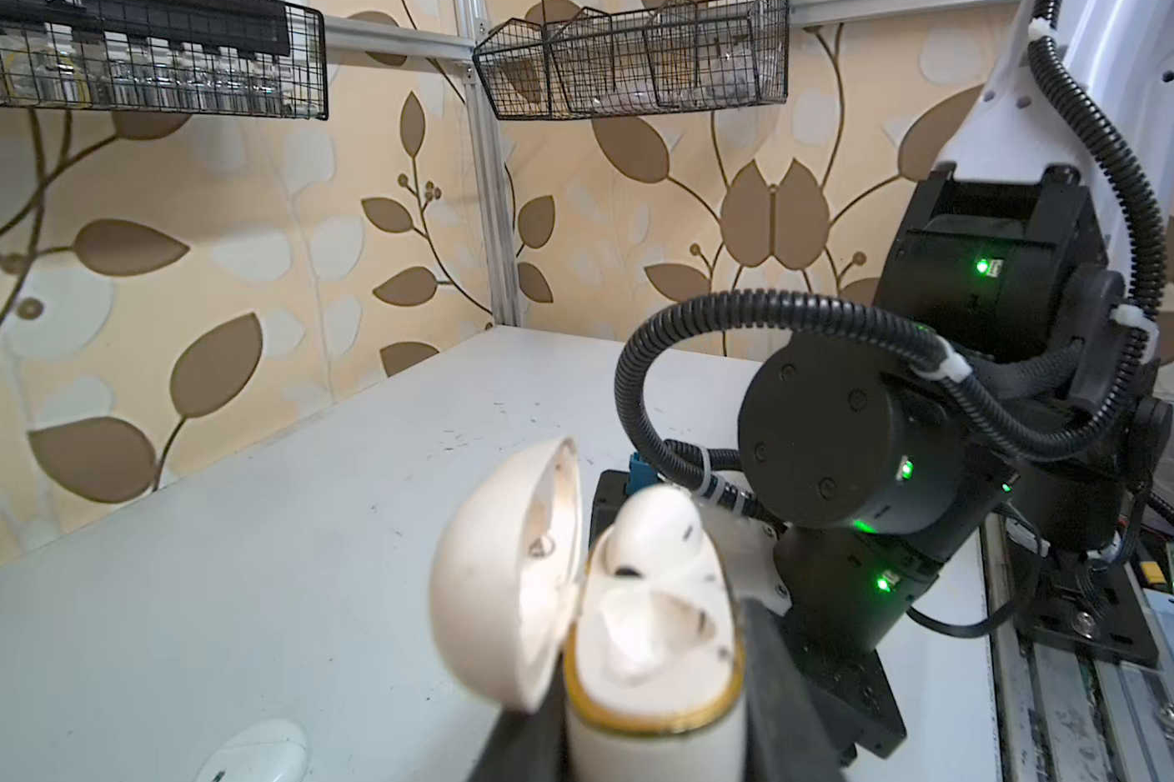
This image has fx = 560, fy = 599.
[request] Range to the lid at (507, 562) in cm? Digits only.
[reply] 6.5
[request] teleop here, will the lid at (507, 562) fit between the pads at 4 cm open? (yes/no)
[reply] yes
